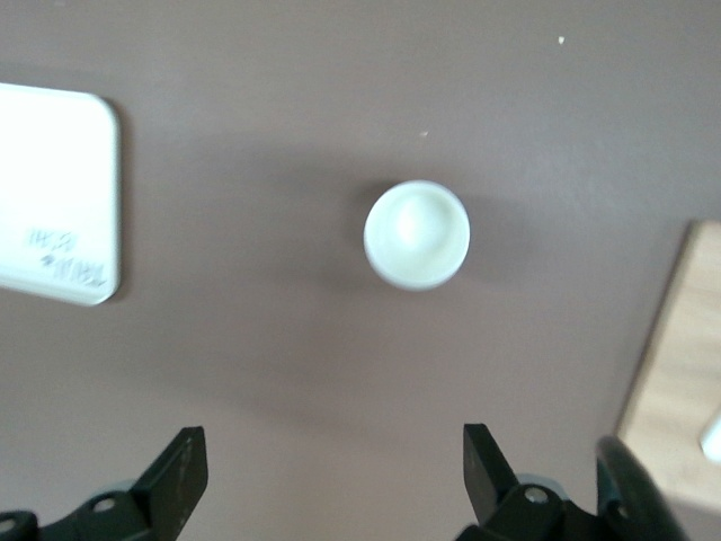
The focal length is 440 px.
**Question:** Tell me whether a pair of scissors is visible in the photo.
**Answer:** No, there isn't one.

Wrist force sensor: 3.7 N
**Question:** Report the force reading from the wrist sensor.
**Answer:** 3.7 N

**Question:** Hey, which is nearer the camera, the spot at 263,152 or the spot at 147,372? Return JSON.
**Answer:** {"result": "spot at 263,152"}

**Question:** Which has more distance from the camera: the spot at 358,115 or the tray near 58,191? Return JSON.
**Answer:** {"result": "tray near 58,191"}

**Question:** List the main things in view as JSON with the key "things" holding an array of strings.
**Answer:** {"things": ["small round white dish", "white rounded-corner object with grey lettering", "light wooden board", "small white object on the wood", "black gripper fingers", "grey-brown surface"]}

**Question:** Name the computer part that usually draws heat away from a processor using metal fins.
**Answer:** A heat sink

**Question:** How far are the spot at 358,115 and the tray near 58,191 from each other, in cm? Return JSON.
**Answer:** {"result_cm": 34.2}

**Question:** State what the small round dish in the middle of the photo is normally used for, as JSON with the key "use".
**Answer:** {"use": "holding small amounts of food, sauce or other small things"}

